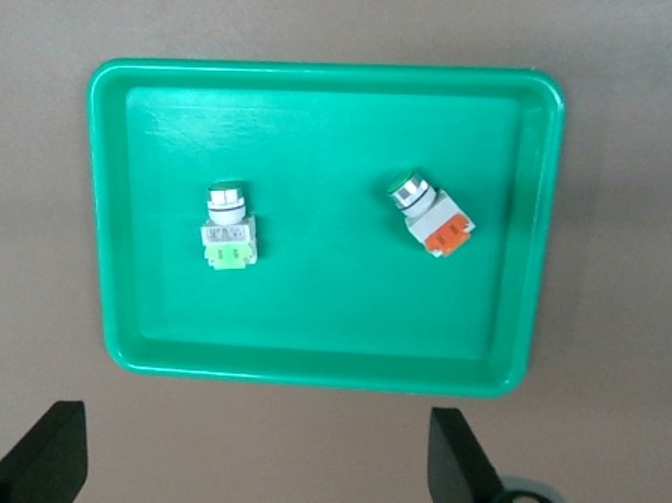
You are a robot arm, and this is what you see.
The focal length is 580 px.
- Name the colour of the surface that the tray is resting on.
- The surface is greyish brown.
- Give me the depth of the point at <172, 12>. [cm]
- 40.6 cm
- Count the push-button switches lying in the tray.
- There are two push-button switches in the tray.
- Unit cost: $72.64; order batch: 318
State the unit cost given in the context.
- $72.64
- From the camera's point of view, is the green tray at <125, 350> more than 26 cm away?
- yes
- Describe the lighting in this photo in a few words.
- Fairly even, with soft shadows.
